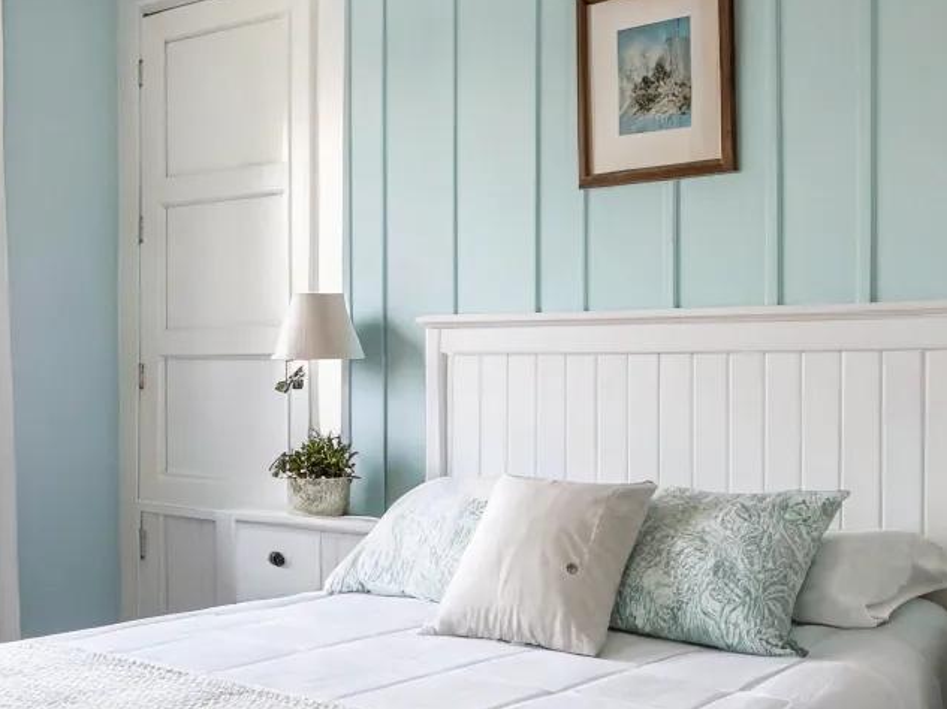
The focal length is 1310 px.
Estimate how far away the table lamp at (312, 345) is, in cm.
356.1
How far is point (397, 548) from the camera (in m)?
3.062
